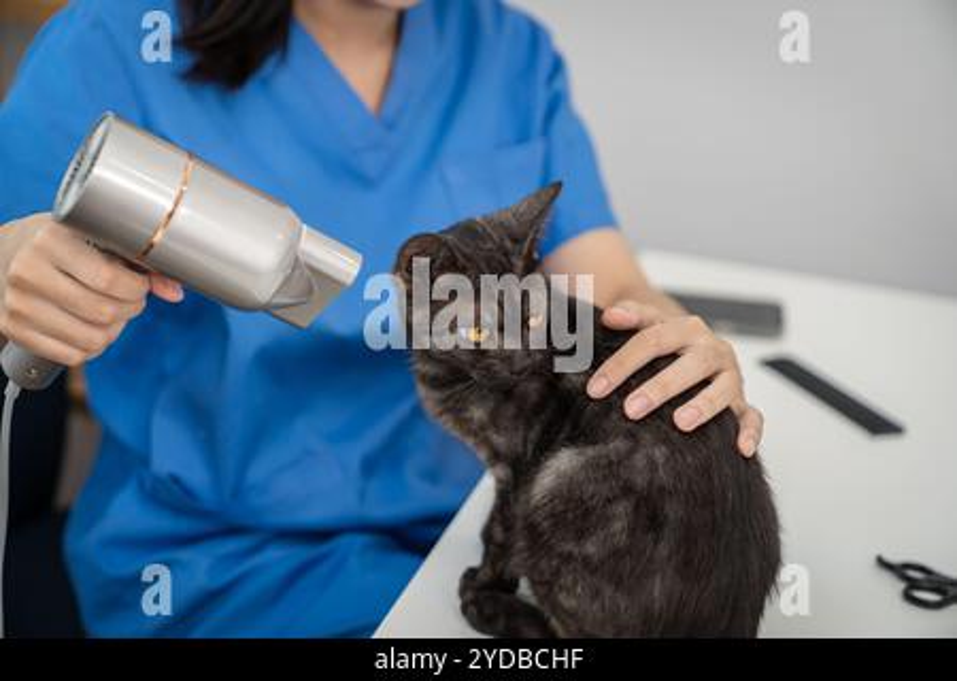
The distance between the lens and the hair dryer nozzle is ninety centimetres.
